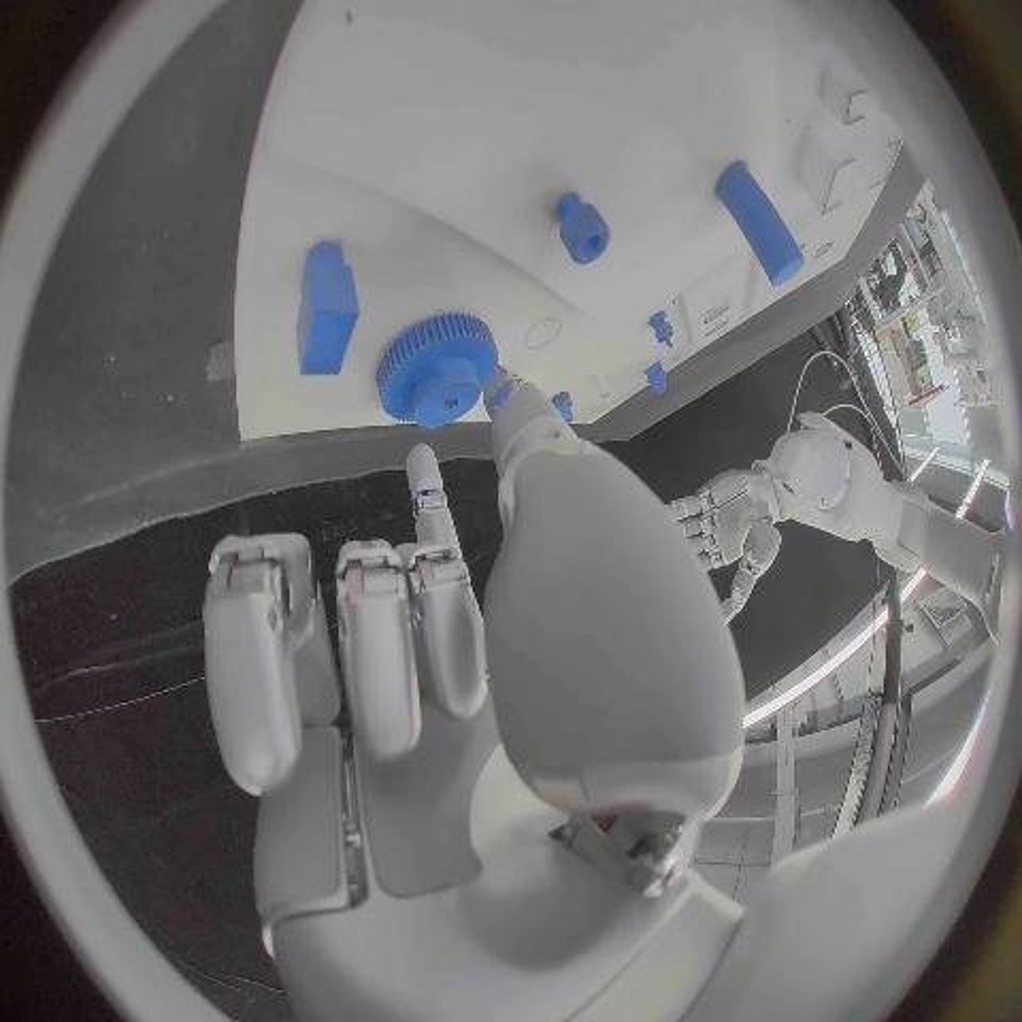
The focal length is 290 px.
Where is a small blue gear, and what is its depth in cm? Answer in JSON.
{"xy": [437, 367], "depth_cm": 11.9}
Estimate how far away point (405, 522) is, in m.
0.709
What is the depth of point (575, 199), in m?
0.066
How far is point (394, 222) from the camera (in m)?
0.066
